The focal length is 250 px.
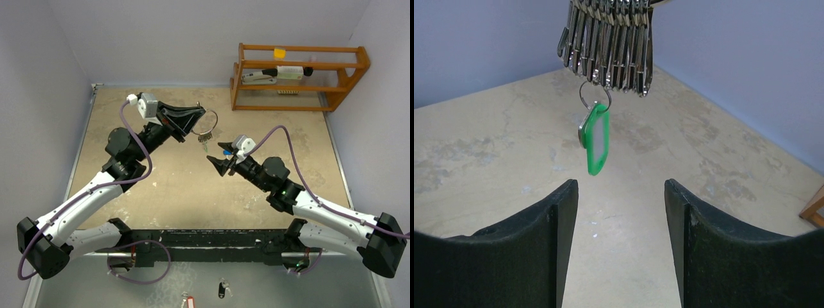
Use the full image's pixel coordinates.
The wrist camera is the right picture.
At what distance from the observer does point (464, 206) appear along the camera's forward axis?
0.411m

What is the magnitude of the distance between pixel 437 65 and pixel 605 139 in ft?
2.016

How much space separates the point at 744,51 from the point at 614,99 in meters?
0.337

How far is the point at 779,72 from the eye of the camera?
561 mm

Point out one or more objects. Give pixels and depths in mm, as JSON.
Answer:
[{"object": "green-headed key", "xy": [597, 139], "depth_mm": 143}]

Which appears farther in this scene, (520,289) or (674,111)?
(674,111)

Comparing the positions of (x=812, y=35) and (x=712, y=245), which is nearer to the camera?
(x=712, y=245)

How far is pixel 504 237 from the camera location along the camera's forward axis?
0.065m

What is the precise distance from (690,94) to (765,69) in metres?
0.192

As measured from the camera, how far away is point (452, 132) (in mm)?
520

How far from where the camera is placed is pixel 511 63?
670mm

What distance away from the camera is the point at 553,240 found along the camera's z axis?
9.8 centimetres

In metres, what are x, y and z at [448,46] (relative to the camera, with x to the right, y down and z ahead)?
(-0.392, -0.248, 0.558)

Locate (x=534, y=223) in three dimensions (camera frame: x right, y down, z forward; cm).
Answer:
(-2.9, 2.2, 8.2)

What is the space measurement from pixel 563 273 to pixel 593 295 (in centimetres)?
26.7

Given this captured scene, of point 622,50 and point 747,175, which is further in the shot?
point 747,175

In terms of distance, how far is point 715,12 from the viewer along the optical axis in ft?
2.030

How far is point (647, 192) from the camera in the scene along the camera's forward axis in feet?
1.527
